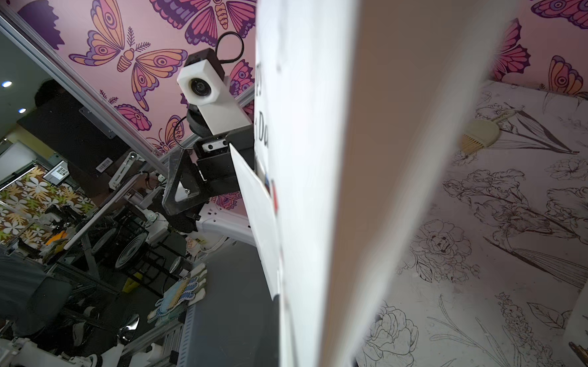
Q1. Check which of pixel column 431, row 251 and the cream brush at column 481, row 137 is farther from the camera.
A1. cream brush at column 481, row 137

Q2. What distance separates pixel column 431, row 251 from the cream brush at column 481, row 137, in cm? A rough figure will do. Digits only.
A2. 34

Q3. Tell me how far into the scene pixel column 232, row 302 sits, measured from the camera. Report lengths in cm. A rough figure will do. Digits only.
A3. 69

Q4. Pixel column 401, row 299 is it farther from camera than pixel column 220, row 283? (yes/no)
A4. No.

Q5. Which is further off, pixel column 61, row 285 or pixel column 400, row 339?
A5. pixel column 61, row 285

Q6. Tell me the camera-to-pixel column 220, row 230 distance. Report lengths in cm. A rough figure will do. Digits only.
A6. 52

